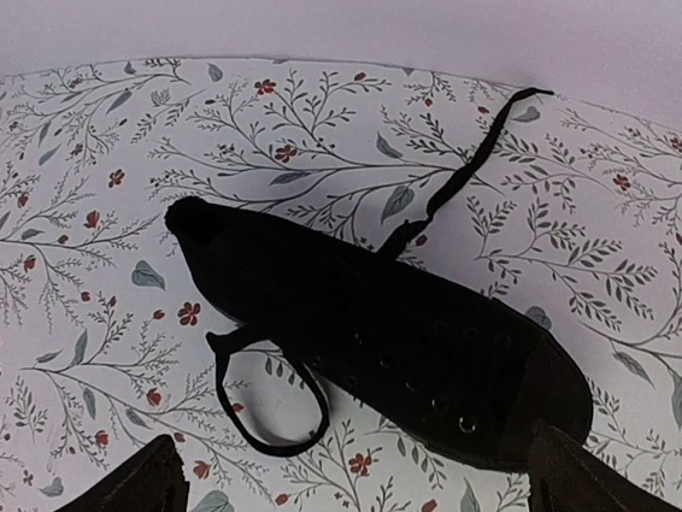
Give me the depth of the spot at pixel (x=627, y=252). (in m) ~0.243 m
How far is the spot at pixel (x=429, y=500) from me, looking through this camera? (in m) ~0.202 m
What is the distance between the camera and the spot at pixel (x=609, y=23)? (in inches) ~8.6 in
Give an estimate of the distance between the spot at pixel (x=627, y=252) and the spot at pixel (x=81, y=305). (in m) ~0.398 m
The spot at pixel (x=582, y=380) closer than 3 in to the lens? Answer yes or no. no
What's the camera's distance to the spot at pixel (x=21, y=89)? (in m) ~0.374 m
